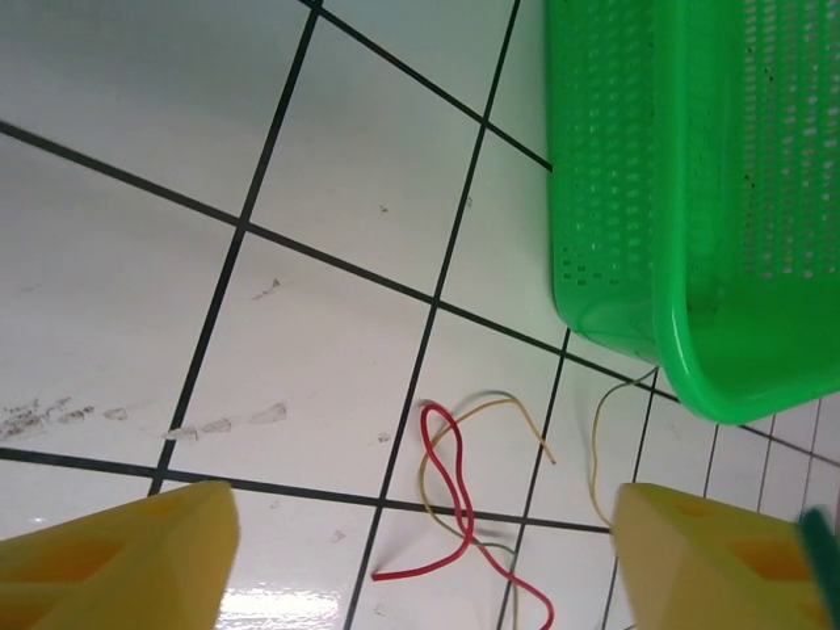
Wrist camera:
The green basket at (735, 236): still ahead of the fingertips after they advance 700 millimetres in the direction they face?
no

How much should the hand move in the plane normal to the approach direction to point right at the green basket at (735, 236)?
The alignment correction needed for the green basket at (735, 236) in the gripper's frame is 243 millimetres right and 49 millimetres down.

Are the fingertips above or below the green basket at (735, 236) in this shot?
In the shot, the fingertips are below the green basket at (735, 236).

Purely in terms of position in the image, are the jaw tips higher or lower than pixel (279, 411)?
The jaw tips are lower in the image.

